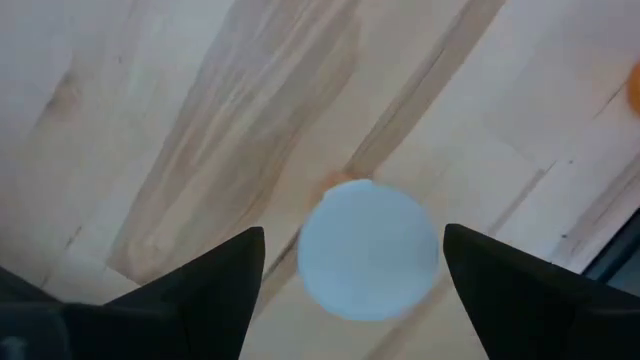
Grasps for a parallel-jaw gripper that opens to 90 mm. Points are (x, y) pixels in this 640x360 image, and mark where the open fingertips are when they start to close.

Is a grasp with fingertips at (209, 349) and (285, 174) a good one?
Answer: No

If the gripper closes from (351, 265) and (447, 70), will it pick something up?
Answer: No

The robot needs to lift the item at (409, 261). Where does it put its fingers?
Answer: [[277, 256], [434, 195]]

